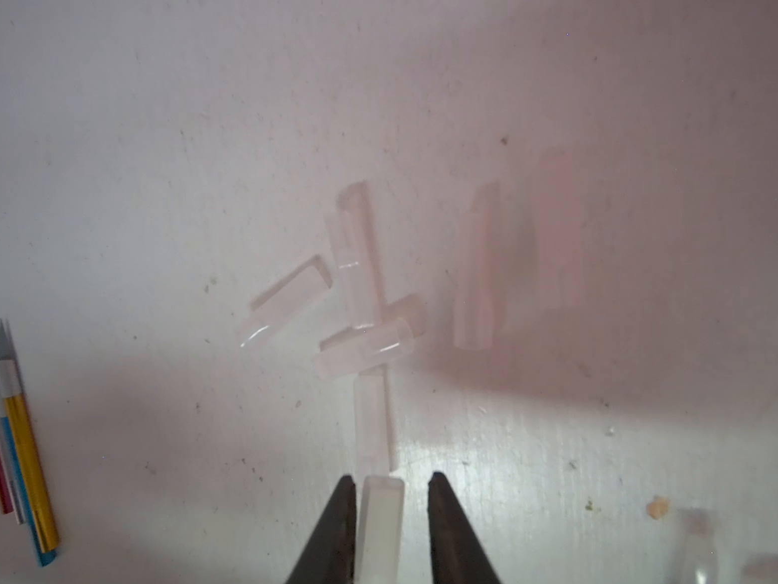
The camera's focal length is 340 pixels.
Prompt: how much further forward from the gripper tips to the cap at pixel x=379, y=526
(Unit: cm)
Response: 2.6

Prompt: How far must the arm move sideways so the gripper is aligned with the cap at pixel x=379, y=526? (Unit: cm)
Response: left by 0.7

